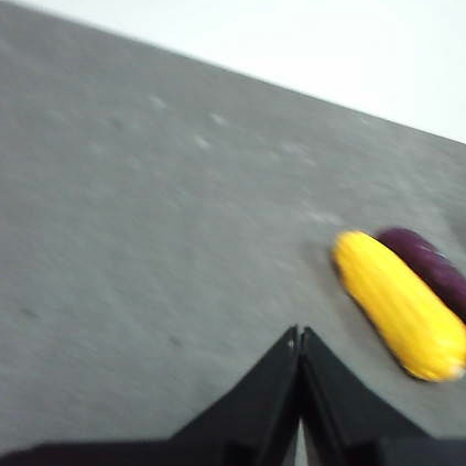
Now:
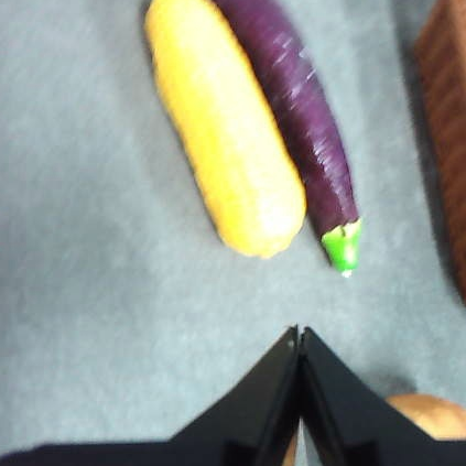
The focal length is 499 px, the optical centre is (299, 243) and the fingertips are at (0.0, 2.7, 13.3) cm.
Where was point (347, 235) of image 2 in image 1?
out of view
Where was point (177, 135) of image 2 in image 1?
[362, 309]
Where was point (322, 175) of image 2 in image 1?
out of view
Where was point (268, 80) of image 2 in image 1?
[421, 271]
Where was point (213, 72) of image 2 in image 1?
[382, 263]
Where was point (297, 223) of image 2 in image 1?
out of view
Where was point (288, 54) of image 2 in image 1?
[430, 253]
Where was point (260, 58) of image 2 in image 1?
[412, 259]
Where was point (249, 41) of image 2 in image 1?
[402, 252]
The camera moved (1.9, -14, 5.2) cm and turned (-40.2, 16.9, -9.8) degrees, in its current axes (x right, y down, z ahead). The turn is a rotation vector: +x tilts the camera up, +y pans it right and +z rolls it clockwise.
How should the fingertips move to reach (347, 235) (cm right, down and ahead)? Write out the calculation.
Same point in image 1: out of view, so can't triangulate
Depth ≈ 28.6 cm
Right of the camera = (x − centre x) × depth / focal length = (347 − 299) × 28.6 / 499 = 2.8 cm
Down from the camera = (y − centre y) × depth / focal length = (235 − 243) × 28.6 / 499 = -0.5 cm
From the fingertips = (right, down, depth) − fingertips = (2.8, -0.5, 28.6) − (0.0, 2.7, 13.3) = (2.8, -3.2, 15.3) cm
Is that point where the fingertips would close? no
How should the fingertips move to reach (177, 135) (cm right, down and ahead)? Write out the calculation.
Same point in image 1: (362, 309)
Lens distortion: small
Without the rotation = (362, 309) rotated by (40.2, -16.9, 9.8) degrees = (226, -81)
Shift in y = -81 − 135 = -216 px
Pixels from centre = -81 − 243 = -324 px
Depth = (focal length × move down − pixels from centre × move ahead) / shift = (499 × (-14) − (-324) × 5.2) / (-216) = (-6986 − (-1684.8)) / (-216) = -5301.2 / (-216) = 24.5 cm
Right of the camera = (x − centre x) × depth / focal length = (177 − 299) × 24.5 / 499 = -6.0 cm
Down from the camera = (y − centre y) × depth / focal length = (135 − 243) × 24.5 / 499 = -5.3 cm
From the fingertips = (right, down, depth) − fingertips = (-6.0, -5.3, 24.5) − (0.0, 2.7, 13.3) = (-6.0, -8.0, 11.2) cm
Is that point where the fingertips would close? no
